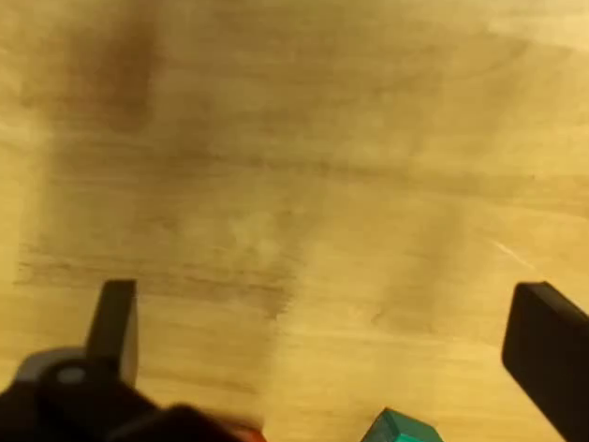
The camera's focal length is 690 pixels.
Need depth of pixel 390,201 from the camera. Answer in centimeters. Round it.
34 cm
Estimate the true distance between pixel 277,57 and pixel 564,281. Answer in centimeters. Round it.
19 cm
What depth does the camera see pixel 357,289 at? Answer in centimeters. Round it.
35 cm
Length of the straight line joining pixel 537,29 and pixel 356,229? Answer in centimeters. Round it.
12 cm
Distance of pixel 277,57 from the lens? Answer in centimeters. Round it.
31 cm
I want to know how far pixel 356,229 is from the camera. Answer in centimeters. Round it.
34 cm
I want to know how far pixel 200,317 is from the camera. Answer in centimeters. Round it.
34 cm
How far does the camera sit from pixel 564,281? Answer in centimeters. Round it.
37 cm
